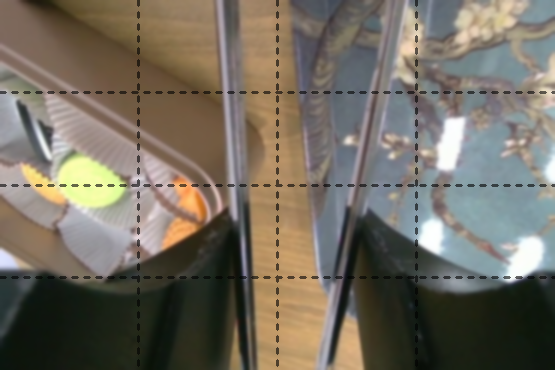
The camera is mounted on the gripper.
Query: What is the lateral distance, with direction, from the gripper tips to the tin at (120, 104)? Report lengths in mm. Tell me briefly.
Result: 87 millimetres left.
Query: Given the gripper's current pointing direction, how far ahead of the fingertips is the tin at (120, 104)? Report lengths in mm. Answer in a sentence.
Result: The tin at (120, 104) is 56 millimetres ahead.
